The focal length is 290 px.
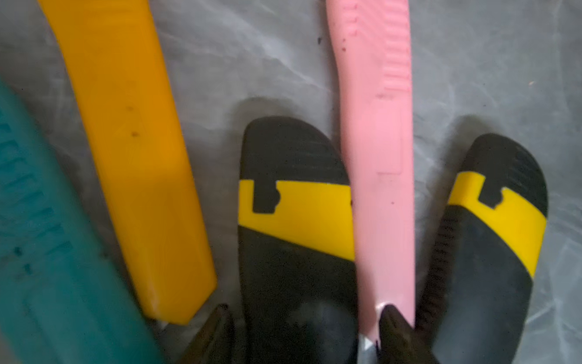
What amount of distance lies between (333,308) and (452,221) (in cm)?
5.7

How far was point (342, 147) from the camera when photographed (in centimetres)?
11.0

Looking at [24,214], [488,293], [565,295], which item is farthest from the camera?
[565,295]

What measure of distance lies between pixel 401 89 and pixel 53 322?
0.13 metres

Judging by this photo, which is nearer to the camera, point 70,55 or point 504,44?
point 70,55

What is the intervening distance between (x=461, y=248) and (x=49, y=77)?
0.15 meters

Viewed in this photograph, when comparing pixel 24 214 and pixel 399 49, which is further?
pixel 399 49

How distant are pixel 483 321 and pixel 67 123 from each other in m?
0.16

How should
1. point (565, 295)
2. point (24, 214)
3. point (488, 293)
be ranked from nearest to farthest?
1. point (24, 214)
2. point (488, 293)
3. point (565, 295)

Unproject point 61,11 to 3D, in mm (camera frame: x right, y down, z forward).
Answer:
(-69, -48, 88)

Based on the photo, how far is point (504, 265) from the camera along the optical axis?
10.6 centimetres

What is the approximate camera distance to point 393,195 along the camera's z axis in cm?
10.8

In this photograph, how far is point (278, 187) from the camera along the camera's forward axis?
0.10 m

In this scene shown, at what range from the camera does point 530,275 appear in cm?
11.0

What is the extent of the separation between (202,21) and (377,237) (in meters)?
0.10

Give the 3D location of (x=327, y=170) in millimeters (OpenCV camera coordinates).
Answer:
(12, -4, 97)

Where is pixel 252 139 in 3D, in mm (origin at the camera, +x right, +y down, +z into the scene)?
(-12, -14, 97)

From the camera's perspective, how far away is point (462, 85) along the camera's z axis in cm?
13.0

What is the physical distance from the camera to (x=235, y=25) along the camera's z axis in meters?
0.11

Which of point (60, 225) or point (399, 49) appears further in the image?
point (399, 49)

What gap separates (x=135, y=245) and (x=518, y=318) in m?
0.14

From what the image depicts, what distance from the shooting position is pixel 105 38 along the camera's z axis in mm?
90

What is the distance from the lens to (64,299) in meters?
0.09
